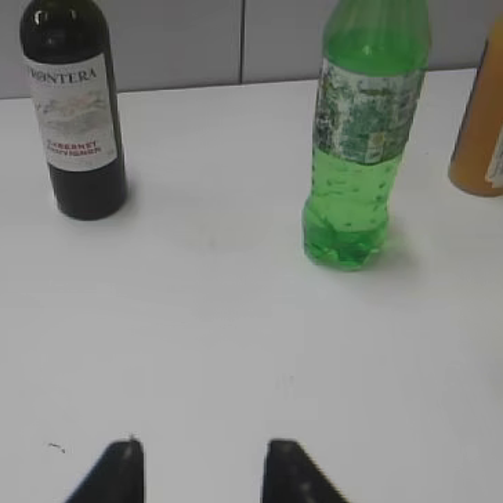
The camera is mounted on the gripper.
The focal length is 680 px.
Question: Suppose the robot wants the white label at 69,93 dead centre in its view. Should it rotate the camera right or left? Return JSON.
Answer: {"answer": "left"}

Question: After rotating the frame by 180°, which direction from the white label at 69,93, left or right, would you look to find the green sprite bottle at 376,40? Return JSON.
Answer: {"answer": "left"}

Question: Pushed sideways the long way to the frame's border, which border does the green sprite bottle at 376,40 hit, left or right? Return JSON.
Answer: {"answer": "left"}

